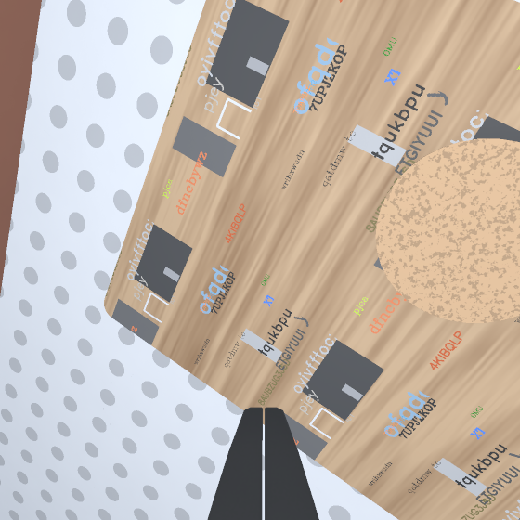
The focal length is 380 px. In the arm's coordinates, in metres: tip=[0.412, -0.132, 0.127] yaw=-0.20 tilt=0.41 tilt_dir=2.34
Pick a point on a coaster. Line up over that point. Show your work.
Coaster: pixel (456, 232)
Where the gripper would land: (334, 283)
Offset right in the image ≈ 0.067 m
Offset up in the image ≈ 0.039 m
Image right, in the arm's axes = (cos(yaw), sin(yaw)) = (cos(-0.20), sin(-0.20)) = (0.980, -0.199)
Image up, in the arm's axes = (-sin(yaw), cos(yaw)) = (0.199, 0.980)
Move = offset right × image right + offset up × image up = 0.067 × (0.980, -0.199) + 0.039 × (0.199, 0.980) = (0.073, 0.025) m
New position = tip + move = (0.412, -0.132) + (0.073, 0.025) = (0.485, -0.107) m
Distance to move = √(0.073² + 0.025²) = 0.077 m
Lined up before the move (within 0.02 m)? 0.077 ≥ 0.02, so no
